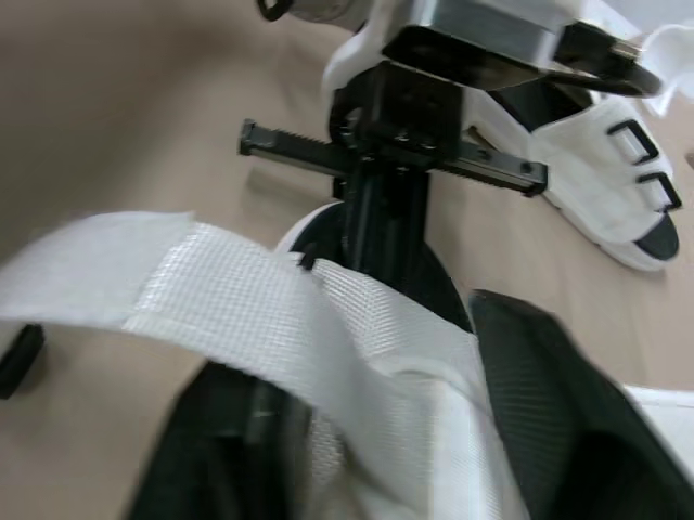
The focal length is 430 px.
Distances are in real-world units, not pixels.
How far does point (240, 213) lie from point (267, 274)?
10.6cm

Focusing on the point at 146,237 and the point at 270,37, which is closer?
the point at 146,237

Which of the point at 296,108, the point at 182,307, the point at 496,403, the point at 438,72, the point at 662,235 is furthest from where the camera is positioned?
the point at 662,235

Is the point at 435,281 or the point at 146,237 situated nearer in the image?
the point at 146,237

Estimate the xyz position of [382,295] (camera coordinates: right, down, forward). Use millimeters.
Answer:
(9, 9, 117)

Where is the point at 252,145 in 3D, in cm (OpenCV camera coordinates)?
(-3.7, -4.4, 15.9)

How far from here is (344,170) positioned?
167mm

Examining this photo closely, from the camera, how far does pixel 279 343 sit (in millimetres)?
61

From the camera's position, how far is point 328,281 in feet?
0.384

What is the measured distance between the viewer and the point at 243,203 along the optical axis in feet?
0.555

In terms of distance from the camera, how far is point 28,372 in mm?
111

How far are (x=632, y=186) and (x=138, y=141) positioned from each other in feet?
0.901

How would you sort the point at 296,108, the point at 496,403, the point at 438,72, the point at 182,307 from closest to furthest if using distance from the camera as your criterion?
the point at 182,307 → the point at 496,403 → the point at 438,72 → the point at 296,108

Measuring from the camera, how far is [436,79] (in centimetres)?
14.3

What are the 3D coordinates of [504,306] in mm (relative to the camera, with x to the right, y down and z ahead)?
(31, 9, 85)

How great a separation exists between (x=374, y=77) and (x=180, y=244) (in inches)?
4.05

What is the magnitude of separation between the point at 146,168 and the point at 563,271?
224 millimetres

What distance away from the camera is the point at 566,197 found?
0.271 meters

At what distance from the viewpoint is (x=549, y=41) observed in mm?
96

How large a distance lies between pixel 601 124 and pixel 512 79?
17.2cm

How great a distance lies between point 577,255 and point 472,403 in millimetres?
206

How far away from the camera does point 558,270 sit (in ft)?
0.809

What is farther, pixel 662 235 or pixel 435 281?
pixel 662 235
